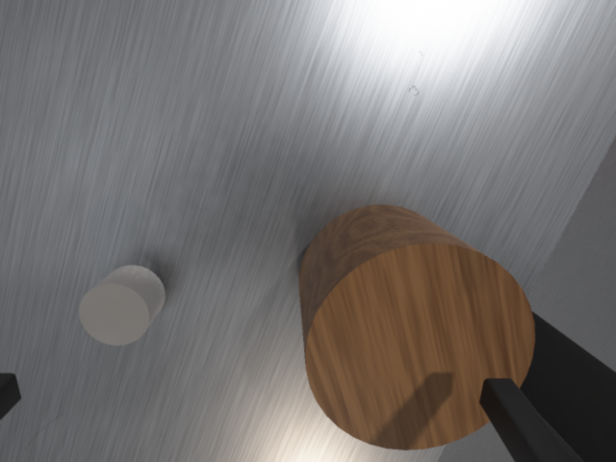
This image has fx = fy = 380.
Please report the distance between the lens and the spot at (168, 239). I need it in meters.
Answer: About 0.141 meters.
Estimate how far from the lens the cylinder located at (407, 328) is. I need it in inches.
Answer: Close to 3.9 inches.
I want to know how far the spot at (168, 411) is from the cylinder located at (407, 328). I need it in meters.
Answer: approx 0.116 meters
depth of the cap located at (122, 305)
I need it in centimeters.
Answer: Around 12.7 centimeters.
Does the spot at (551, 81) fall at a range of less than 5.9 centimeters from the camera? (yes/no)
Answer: No
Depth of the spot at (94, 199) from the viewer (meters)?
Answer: Roughly 0.136 meters.
